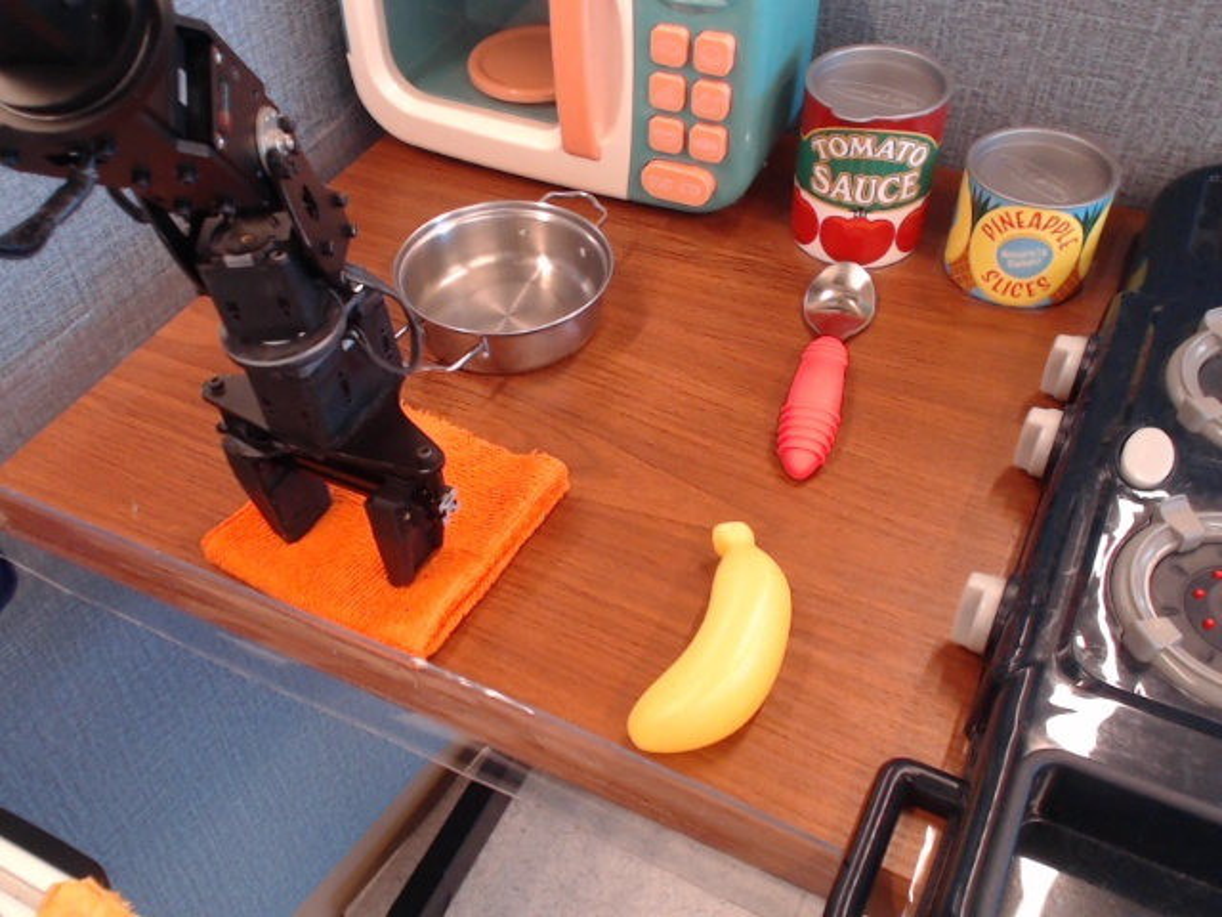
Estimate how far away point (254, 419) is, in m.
0.409
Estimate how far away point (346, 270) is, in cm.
36.9
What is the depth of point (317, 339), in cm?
36.5
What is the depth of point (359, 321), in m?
0.385
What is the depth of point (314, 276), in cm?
35.8
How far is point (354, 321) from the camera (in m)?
0.382
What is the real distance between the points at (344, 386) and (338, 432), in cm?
1.6
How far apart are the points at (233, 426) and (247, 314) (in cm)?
8.9
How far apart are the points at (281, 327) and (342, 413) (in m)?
0.043
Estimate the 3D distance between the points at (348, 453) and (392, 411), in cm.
2.3
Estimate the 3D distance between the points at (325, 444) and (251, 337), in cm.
4.6
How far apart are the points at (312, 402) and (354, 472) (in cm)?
4.3
